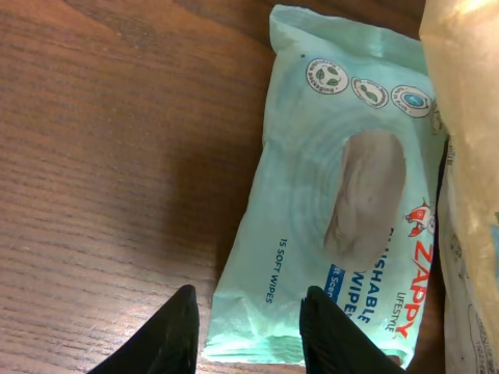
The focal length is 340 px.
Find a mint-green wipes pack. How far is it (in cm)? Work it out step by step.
Location: (336, 230)
Edge pixels: (253, 183), (434, 220)
Span in the image = sqrt((434 - 253)^2 + (220 - 183)^2) = 185 px
True span: about 5.8 cm
Depth = focal length * true span / span in the image = 340 * 5.8 / 185 = 10.7 cm
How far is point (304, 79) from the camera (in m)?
0.113
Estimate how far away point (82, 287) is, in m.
0.126
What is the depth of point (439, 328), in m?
0.146
